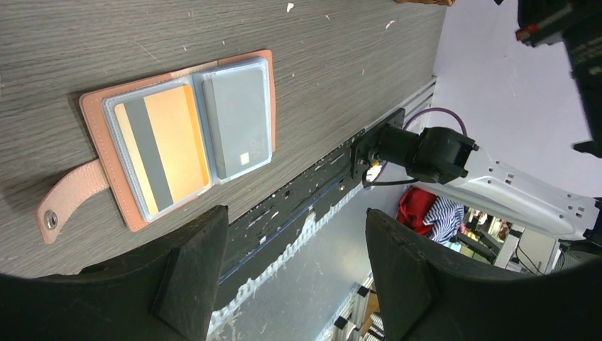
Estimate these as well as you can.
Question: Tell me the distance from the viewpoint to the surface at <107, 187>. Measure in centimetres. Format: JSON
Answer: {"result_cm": 20}

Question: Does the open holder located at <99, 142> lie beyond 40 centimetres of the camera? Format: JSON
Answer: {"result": false}

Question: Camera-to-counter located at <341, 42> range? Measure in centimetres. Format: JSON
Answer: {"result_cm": 37}

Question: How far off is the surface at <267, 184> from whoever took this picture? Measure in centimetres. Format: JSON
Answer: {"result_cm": 35}

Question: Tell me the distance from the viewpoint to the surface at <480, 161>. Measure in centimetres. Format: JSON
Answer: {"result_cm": 46}

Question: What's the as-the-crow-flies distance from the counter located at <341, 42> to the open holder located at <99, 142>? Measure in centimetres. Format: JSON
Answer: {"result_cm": 28}

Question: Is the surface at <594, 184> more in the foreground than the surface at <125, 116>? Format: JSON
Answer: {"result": false}

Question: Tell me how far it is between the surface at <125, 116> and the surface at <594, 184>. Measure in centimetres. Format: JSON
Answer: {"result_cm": 86}

